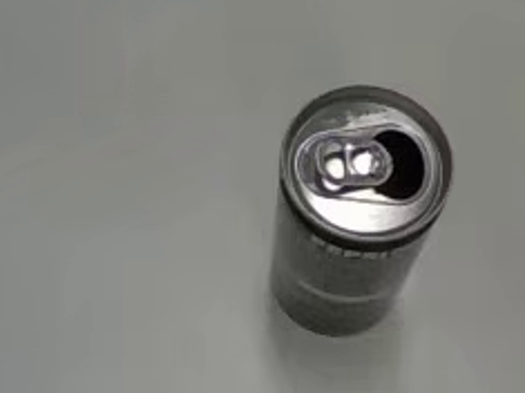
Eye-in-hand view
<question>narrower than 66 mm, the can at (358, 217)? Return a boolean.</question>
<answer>True</answer>
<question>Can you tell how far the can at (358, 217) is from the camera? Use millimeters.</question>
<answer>255</answer>
